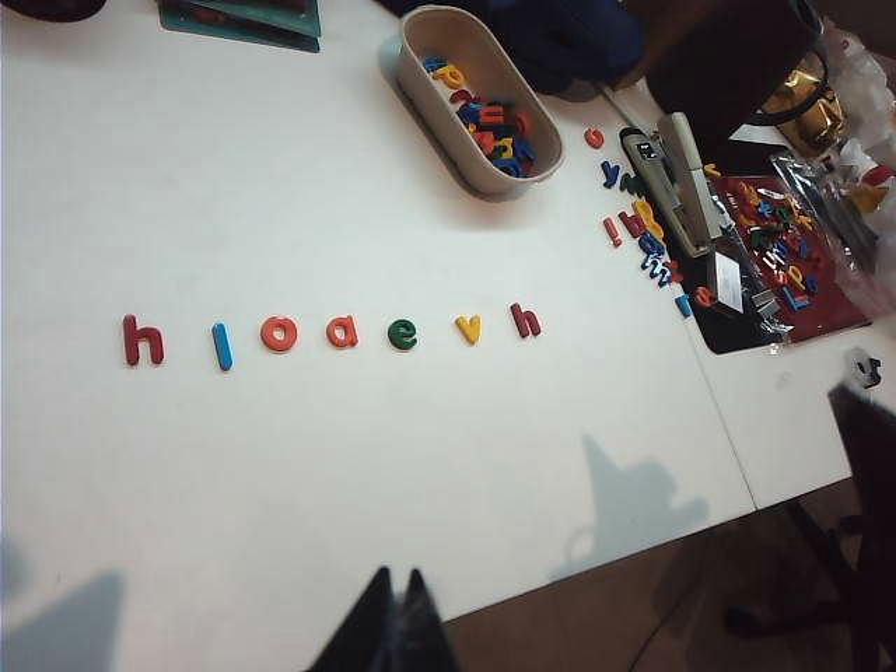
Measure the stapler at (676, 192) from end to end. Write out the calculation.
Real span ≈ 14.7 cm
Endpoints: (657, 138), (699, 255)
Span in pixels = √((699 - 657)² + (255 - 138)²) = 124 px
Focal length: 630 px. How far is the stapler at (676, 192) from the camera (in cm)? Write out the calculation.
Depth = focal length · real span / span in pixels = 630 · 14.7 / 124 = 74.7 cm
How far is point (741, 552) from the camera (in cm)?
148.9
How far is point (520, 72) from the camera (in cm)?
67.1
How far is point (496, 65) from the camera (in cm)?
61.8
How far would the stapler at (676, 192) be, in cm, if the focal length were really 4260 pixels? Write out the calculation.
Depth = focal length · real span / span in pixels = 4260 · 14.7 / 124 = 505.0 cm
